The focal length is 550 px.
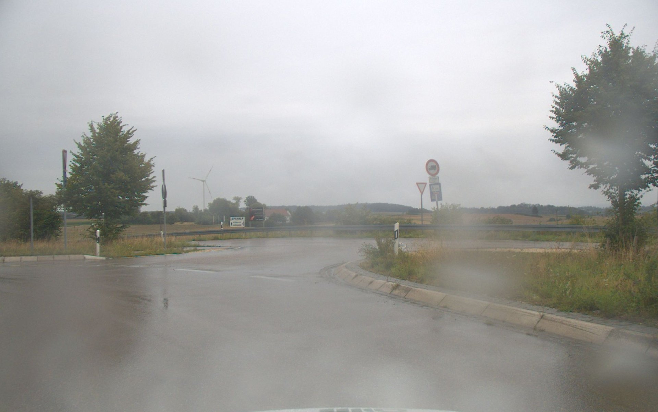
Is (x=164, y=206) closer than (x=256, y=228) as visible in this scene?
Yes

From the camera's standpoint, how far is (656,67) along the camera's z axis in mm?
14848

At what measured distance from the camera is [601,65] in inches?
618

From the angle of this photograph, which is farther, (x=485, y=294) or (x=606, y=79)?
(x=606, y=79)

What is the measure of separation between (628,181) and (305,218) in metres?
30.0

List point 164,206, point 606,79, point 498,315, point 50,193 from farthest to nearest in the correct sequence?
point 164,206, point 50,193, point 606,79, point 498,315

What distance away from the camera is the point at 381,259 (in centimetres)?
1371

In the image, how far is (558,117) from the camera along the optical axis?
16.1 meters

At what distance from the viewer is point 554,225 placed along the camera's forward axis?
28.1 meters

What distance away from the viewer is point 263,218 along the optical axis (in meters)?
41.8

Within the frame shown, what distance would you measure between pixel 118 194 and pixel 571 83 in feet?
67.9

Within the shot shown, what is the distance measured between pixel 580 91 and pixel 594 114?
847 mm

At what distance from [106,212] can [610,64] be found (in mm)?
23546

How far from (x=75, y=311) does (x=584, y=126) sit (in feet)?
61.7

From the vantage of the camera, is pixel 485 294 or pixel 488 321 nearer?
pixel 488 321

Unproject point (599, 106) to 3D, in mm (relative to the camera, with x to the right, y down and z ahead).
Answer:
(7070, -2449, 14781)

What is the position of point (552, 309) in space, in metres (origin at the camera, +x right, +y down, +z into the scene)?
(2.98, 1.39, 7.55)

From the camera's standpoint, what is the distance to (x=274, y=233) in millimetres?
41241

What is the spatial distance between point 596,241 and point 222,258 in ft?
38.8

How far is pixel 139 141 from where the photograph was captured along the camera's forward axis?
1102 inches

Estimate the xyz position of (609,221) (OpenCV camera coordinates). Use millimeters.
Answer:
(7838, 502, 15765)

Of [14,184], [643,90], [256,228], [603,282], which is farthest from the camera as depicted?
[256,228]

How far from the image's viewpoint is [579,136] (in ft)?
52.2
